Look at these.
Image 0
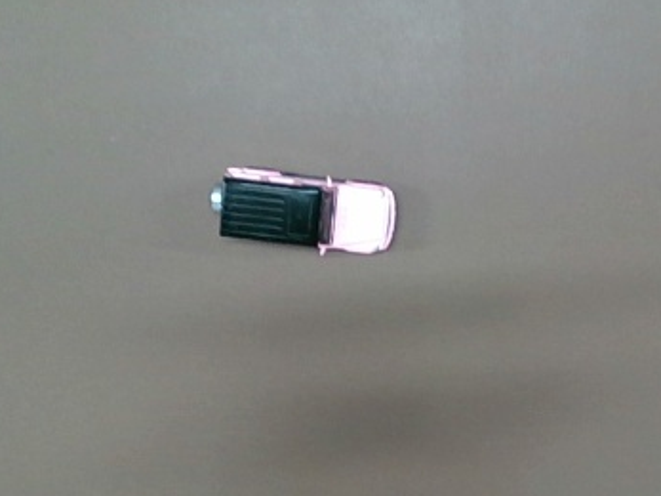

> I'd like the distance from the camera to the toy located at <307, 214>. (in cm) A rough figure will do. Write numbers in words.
Fifty-three centimetres
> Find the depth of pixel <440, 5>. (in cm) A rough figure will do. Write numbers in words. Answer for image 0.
Fifty-four centimetres
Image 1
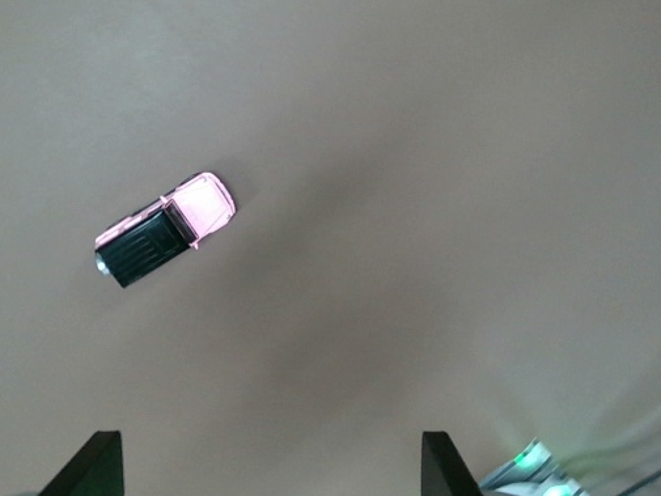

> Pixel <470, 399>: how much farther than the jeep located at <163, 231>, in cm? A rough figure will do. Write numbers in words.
Seventeen centimetres
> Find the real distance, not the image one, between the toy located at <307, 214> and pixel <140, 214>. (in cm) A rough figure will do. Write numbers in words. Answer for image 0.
Fourteen centimetres
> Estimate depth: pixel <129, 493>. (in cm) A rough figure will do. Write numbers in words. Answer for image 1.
Fifty-five centimetres
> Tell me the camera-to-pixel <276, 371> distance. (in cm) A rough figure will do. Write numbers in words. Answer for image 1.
Fifty-four centimetres
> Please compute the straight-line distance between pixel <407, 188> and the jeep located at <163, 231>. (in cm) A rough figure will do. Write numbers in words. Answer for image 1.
Twenty-four centimetres
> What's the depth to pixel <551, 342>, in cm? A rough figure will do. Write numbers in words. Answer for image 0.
Fifty-seven centimetres
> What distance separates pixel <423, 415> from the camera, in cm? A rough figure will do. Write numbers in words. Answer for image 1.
Sixty centimetres
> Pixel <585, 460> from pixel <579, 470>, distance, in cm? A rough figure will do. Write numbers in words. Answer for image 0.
One centimetre
